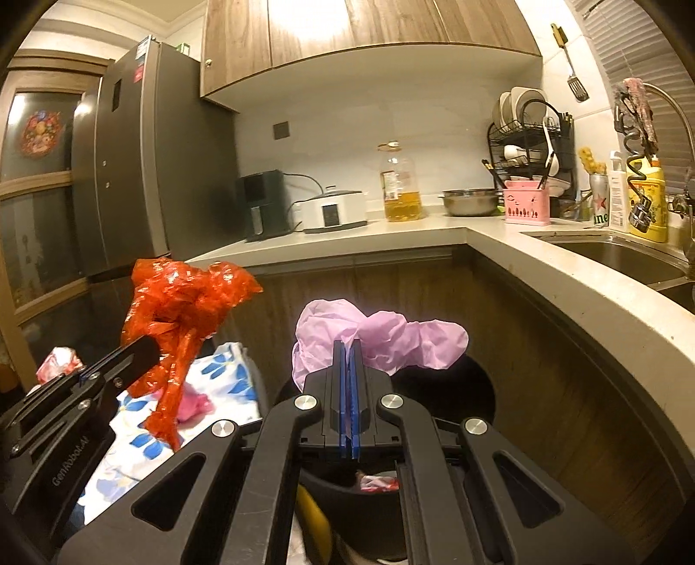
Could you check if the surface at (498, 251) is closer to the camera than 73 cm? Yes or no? Yes
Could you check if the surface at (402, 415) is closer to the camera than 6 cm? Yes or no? No
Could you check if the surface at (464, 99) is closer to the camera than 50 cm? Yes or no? No
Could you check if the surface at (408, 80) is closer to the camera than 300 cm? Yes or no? Yes
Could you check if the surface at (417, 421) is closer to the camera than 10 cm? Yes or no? Yes
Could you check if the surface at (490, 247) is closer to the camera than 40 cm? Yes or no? No
